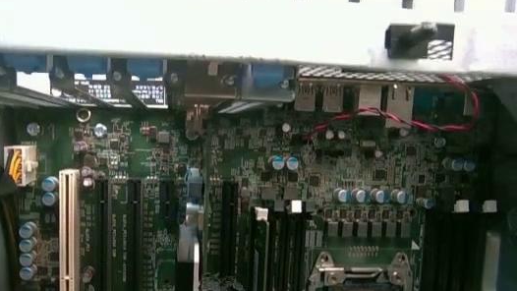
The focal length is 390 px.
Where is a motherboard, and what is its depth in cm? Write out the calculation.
Position in the image: (302, 201)
Opposite edges: (20, 218), (423, 218)
Size in pixels = 423 - 20 = 403 px
True size ≈ 27.4 cm
Distance from the camera = focal length * true size / size in pixels = 390 * 27.4 / 403 = 26.5 cm
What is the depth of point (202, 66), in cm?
14.1
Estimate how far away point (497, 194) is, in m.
0.26
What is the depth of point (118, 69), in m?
0.14
